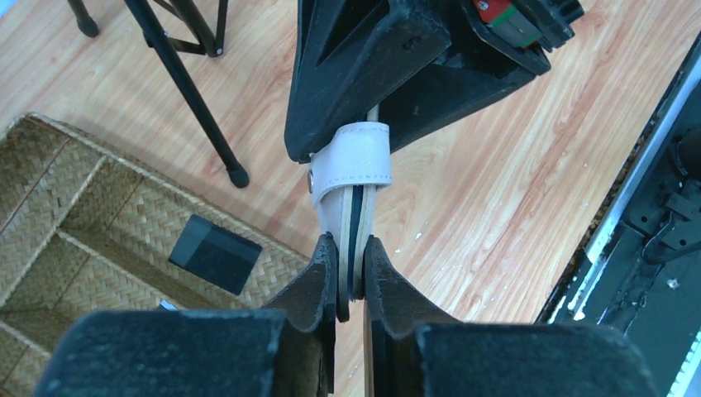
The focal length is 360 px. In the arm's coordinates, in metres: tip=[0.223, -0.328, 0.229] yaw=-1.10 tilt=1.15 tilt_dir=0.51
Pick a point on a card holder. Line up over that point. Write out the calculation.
Card holder: at (357, 165)
Where the gripper would land: (353, 243)
Gap right in the image ≈ 0.003 m
Gap up in the image ≈ 0.022 m
Image right, in the arm's axes = (cos(yaw), sin(yaw)) = (cos(-1.10), sin(-1.10)) = (0.454, -0.891)
Image up, in the arm's axes = (-sin(yaw), cos(yaw)) = (0.891, 0.454)
Move = gap right × image right + gap up × image up = 0.003 × (0.454, -0.891) + 0.022 × (0.891, 0.454) = (0.021, 0.007) m
Target = tip + move = (0.223, -0.328) + (0.021, 0.007) = (0.244, -0.321) m
Length of the move = √(0.021² + 0.007²) = 0.022 m
Lined up before the move (within 0.02 m)? 0.022 ≥ 0.02, so no
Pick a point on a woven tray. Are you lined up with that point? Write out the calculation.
Woven tray: at (50, 190)
Where the gripper would land: (353, 243)
Gap right in the image ≈ -0.346 m
Gap up in the image ≈ 0.085 m
Image right, in the arm's axes = (cos(yaw), sin(yaw)) = (cos(-1.10), sin(-1.10)) = (0.454, -0.891)
Image up, in the arm's axes = (-sin(yaw), cos(yaw)) = (0.891, 0.454)
Move = gap right × image right + gap up × image up = -0.346 × (0.454, -0.891) + 0.085 × (0.891, 0.454) = (-0.081, 0.347) m
Target = tip + move = (0.223, -0.328) + (-0.081, 0.347) = (0.142, 0.019) m
Length of the move = √((-0.081)² + 0.347²) = 0.356 m
Lined up (within 0.02 m)? 0.356 ≥ 0.02, so no
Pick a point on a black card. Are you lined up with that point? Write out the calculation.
Black card: at (213, 254)
Where the gripper would land: (353, 243)
Gap right in the image ≈ -0.158 m
Gap up in the image ≈ 0.019 m (measured parallel to the ground, though from here the point appears below the landing spot)
Image right, in the arm's axes = (cos(yaw), sin(yaw)) = (cos(-1.10), sin(-1.10)) = (0.454, -0.891)
Image up, in the arm's axes = (-sin(yaw), cos(yaw)) = (0.891, 0.454)
Move = gap right × image right + gap up × image up = -0.158 × (0.454, -0.891) + 0.019 × (0.891, 0.454) = (-0.055, 0.149) m
Target = tip + move = (0.223, -0.328) + (-0.055, 0.149) = (0.168, -0.179) m
Length of the move = √((-0.055)² + 0.149²) = 0.159 m
Lined up (within 0.02 m)? 0.159 ≥ 0.02, so no
